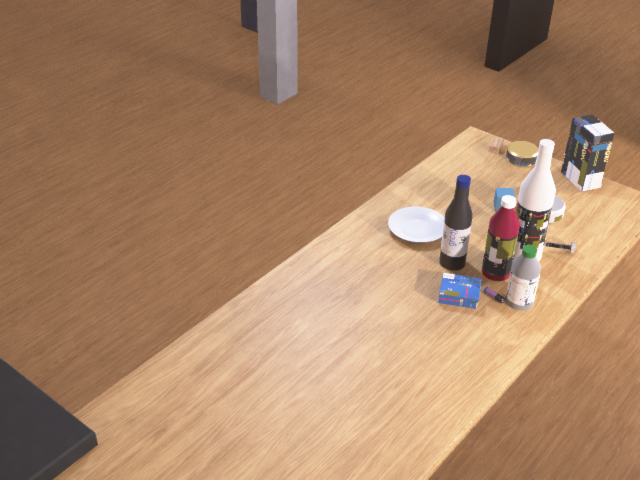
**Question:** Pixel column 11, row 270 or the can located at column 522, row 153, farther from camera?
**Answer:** Pixel column 11, row 270 sits farther back.

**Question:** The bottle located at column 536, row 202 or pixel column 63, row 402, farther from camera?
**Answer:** Pixel column 63, row 402 sits farther back.

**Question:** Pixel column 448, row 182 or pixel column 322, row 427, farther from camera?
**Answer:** Pixel column 448, row 182 sits farther back.

